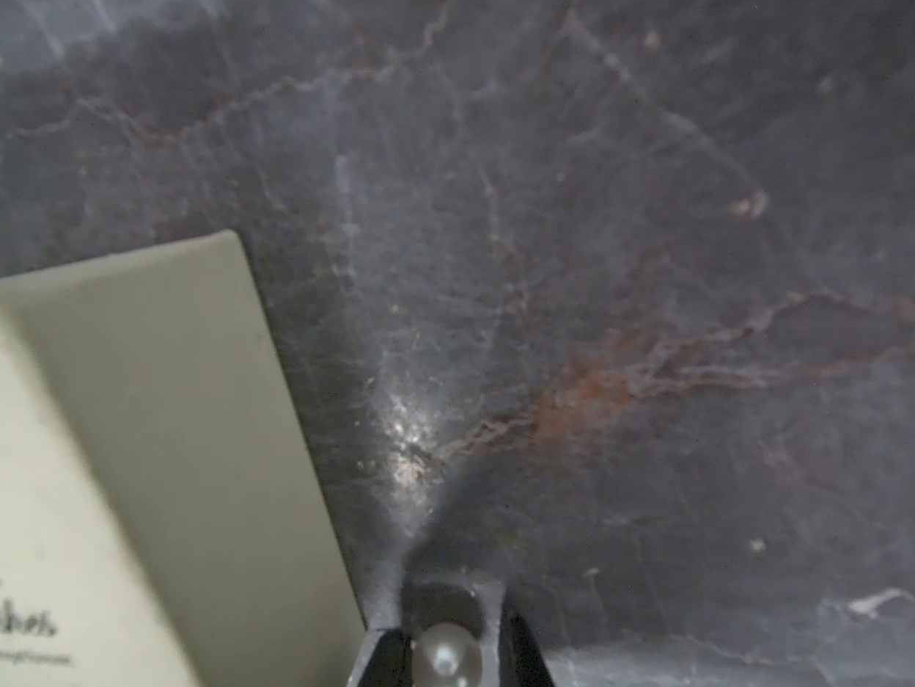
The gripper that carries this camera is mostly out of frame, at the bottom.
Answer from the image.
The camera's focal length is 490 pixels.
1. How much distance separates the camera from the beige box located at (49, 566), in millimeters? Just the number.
58
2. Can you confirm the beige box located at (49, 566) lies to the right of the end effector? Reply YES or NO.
NO
